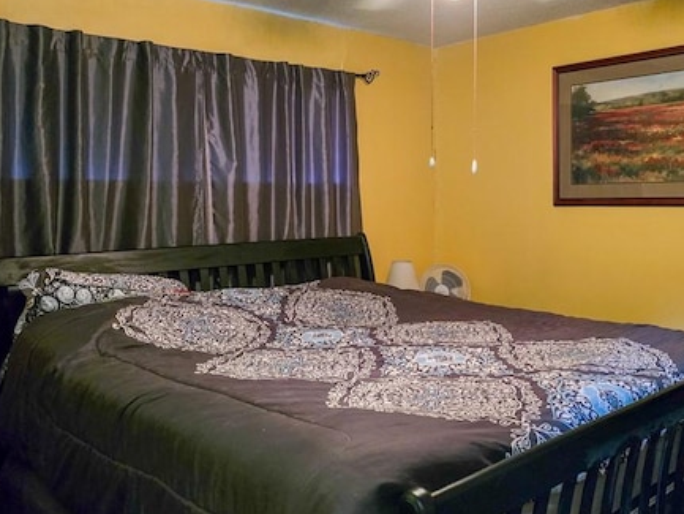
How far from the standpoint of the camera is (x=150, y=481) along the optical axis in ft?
5.72

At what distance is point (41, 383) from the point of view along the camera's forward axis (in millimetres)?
2332

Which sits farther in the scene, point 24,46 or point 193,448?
point 24,46

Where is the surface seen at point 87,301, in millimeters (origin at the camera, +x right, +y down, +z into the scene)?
(-965, 168, 2738)

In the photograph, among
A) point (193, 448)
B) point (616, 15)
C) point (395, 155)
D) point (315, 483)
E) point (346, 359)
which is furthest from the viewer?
point (395, 155)

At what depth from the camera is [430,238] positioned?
4.53m

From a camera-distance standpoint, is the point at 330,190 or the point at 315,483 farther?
the point at 330,190

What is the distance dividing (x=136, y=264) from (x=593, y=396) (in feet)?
6.85

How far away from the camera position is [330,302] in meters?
2.98

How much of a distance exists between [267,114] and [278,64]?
28 cm

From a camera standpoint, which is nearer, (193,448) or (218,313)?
(193,448)

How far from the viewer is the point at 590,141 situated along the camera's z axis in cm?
364

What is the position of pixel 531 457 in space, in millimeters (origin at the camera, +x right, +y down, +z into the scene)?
(366, 387, 1306)

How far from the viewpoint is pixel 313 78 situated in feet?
12.3

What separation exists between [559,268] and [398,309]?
4.27 ft

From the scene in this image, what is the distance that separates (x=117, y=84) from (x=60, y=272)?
891 mm

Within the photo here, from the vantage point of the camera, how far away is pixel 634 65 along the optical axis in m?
3.41

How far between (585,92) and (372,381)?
8.06ft

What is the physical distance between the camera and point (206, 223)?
3.41 metres

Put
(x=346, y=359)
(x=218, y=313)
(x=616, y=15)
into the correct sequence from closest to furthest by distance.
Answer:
1. (x=346, y=359)
2. (x=218, y=313)
3. (x=616, y=15)

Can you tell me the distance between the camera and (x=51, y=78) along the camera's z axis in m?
2.95

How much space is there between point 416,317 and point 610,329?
797 mm

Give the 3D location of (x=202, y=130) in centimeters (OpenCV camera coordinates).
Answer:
(-66, -61, 338)
